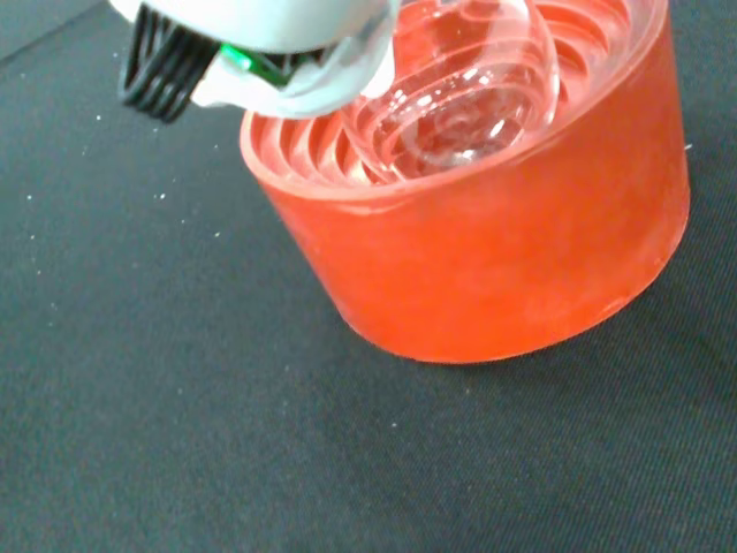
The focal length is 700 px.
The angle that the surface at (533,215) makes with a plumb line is 3 deg.
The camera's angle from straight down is 48 deg.
